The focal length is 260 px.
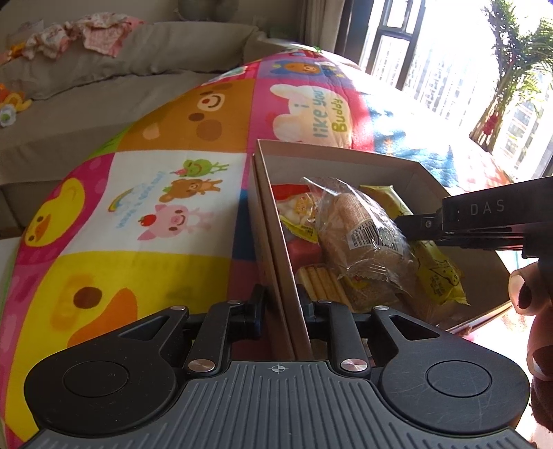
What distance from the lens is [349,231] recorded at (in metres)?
0.165

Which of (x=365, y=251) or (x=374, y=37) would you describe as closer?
(x=365, y=251)

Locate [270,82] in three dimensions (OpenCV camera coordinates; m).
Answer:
(-0.013, -0.255, 0.403)

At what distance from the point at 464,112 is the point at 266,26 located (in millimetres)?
2092

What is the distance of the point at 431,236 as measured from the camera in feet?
0.512

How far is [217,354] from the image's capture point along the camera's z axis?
0.209ft

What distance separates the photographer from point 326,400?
0.158 feet

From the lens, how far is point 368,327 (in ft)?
0.287

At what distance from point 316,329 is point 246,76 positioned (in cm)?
47.5

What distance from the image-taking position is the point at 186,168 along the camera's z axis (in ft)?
1.055

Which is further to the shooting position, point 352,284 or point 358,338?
point 352,284

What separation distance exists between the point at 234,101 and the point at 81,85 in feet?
3.654

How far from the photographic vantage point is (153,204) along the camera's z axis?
0.250 metres

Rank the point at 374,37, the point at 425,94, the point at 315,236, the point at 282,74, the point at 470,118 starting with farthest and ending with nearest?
1. the point at 374,37
2. the point at 425,94
3. the point at 470,118
4. the point at 282,74
5. the point at 315,236

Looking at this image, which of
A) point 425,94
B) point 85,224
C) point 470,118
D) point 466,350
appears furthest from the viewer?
point 425,94

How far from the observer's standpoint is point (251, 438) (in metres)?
0.038

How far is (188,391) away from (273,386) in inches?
0.79

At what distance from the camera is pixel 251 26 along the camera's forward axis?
100.3 cm

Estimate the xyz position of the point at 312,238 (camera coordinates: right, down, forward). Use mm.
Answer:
(26, 7, 188)

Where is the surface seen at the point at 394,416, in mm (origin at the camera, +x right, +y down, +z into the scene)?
(25, 41, 41)

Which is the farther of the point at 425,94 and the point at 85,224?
the point at 425,94

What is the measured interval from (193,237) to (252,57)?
3.402 feet
